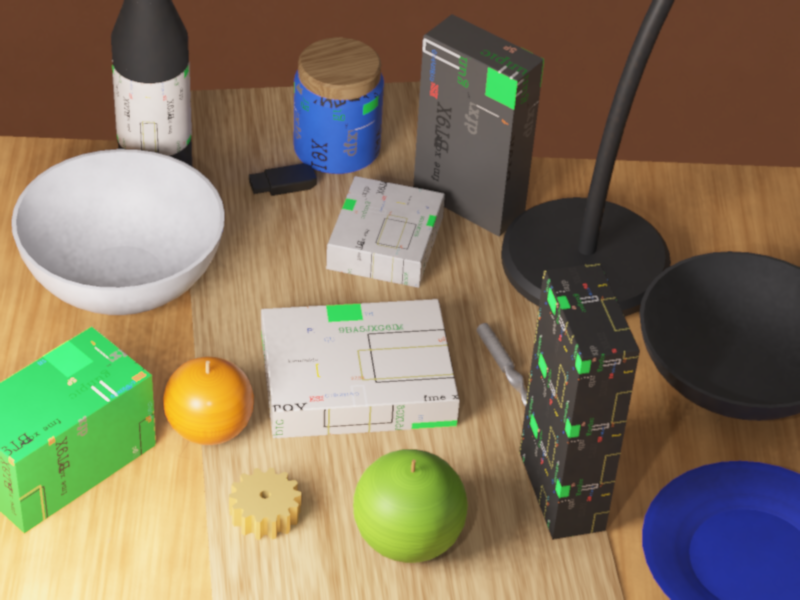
Between the box at pixel (x=385, y=231) and the surface at (x=24, y=419), what's closest to the camera?
1: the surface at (x=24, y=419) 2: the box at pixel (x=385, y=231)
1

Between the plug at pixel (x=283, y=179) and the surface at (x=592, y=469), what's closest to the camera?
1: the plug at pixel (x=283, y=179) 2: the surface at (x=592, y=469)
2

the depth at the bowl at pixel (x=728, y=333)?
1: 11.4 ft 2: 5.0 ft 3: 7.6 ft
2

Find the depth of the surface at (x=124, y=222).
1: 47.0 ft 2: 5.2 ft 3: 10.8 ft 4: 22.5 ft
2

camera to the surface at (x=727, y=411) distance pls
1: 29.5 ft 2: 8.6 ft 3: 4.7 ft 4: 16.0 ft
3

What's the camera depth reading for the surface at (x=319, y=212)?
1: 5.3 ft 2: 3.3 ft 3: 8.4 ft 4: 13.4 ft
1

For this image, determine the depth of the surface at (x=252, y=421).
1: 14.6 ft 2: 4.7 ft 3: 25.6 ft 4: 8.3 ft
2

